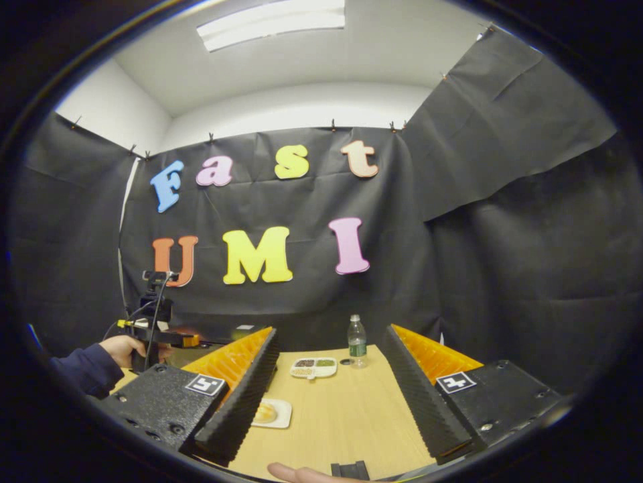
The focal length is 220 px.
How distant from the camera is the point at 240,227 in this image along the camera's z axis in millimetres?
1074

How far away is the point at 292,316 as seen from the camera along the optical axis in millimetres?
955

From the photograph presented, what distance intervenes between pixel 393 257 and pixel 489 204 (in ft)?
1.86

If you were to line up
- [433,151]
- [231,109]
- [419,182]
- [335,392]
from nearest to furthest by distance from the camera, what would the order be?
[335,392] < [433,151] < [419,182] < [231,109]

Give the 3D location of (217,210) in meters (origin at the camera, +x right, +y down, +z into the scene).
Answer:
(-0.576, -0.197, 1.076)

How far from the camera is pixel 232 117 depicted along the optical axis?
5.222 feet

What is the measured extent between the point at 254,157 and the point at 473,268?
4.395 feet

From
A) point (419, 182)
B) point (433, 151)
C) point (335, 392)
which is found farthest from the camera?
point (419, 182)

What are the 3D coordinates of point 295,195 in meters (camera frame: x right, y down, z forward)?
(-0.140, -0.281, 1.129)

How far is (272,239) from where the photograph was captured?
3.505 feet

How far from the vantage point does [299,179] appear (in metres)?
1.15

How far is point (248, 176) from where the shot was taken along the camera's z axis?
1.14 metres

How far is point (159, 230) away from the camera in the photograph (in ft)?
3.32

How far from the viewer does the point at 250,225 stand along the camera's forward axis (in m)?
1.08

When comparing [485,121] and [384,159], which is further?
[384,159]

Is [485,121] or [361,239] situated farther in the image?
[361,239]

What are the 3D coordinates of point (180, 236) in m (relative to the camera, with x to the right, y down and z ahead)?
(-0.796, -0.037, 1.020)

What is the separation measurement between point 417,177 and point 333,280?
2.703 feet

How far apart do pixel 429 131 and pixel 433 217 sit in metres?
0.55

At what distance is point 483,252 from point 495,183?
313 millimetres

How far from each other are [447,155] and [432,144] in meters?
0.16

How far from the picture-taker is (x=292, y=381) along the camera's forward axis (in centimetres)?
55.7

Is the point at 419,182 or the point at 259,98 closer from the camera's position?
the point at 419,182
